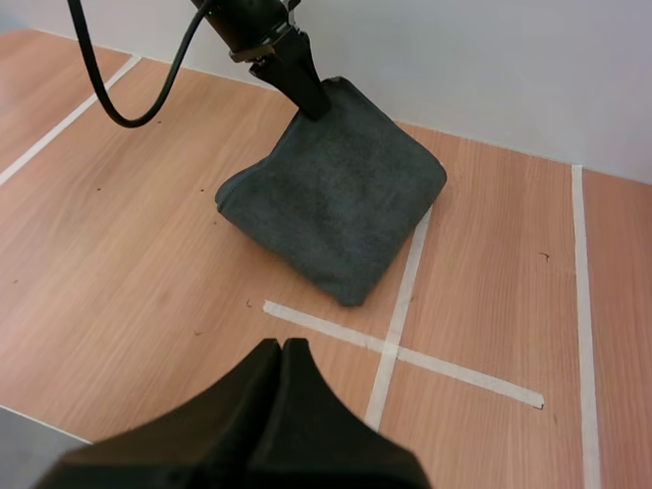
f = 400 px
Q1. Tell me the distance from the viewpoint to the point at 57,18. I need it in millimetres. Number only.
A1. 561

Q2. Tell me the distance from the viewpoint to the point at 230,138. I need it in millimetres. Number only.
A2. 477

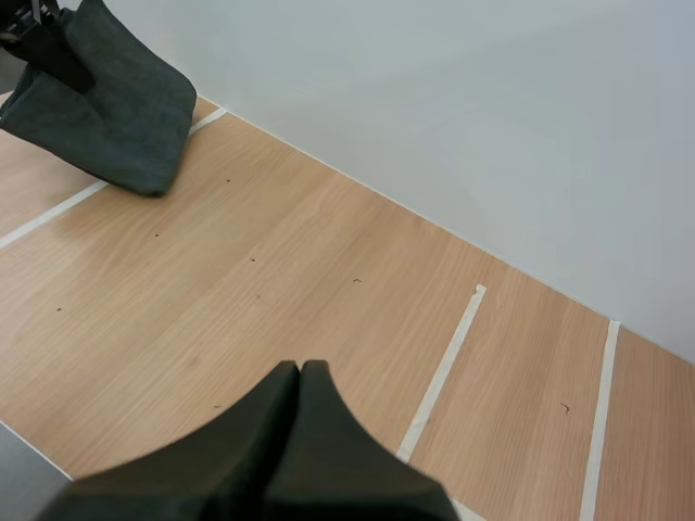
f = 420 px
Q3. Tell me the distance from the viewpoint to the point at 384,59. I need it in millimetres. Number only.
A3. 454

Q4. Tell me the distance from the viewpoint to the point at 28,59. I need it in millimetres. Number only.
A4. 395

